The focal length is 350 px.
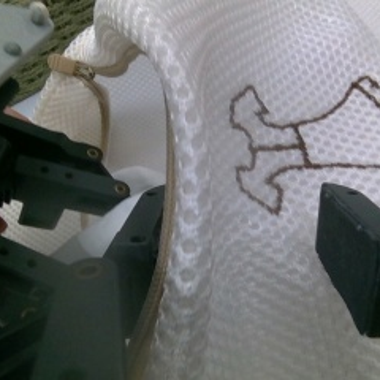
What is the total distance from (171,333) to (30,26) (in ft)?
0.323

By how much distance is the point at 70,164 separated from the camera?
17.6cm

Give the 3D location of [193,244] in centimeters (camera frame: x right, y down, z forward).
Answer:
(0.1, 1.2, 7.3)

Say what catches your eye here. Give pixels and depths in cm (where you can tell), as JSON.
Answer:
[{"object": "drawstring toggle", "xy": [65, 67], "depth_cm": 21.9}, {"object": "brown embroidered dress emblem", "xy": [326, 143]}]

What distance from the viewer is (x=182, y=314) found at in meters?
0.071

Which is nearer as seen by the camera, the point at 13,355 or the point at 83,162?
the point at 13,355

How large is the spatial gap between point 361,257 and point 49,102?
21.3 centimetres

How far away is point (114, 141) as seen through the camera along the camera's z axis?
0.926ft

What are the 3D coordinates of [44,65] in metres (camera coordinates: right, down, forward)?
(-0.130, -0.112, 0.321)

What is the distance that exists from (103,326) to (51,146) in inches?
5.26

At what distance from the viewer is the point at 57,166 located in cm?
16.6

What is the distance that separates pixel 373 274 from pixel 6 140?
0.148m

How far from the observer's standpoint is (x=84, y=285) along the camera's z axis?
0.063 metres

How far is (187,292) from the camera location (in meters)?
0.072

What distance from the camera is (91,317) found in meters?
0.056

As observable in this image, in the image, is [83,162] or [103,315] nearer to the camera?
[103,315]

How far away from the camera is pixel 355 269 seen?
3.18 inches
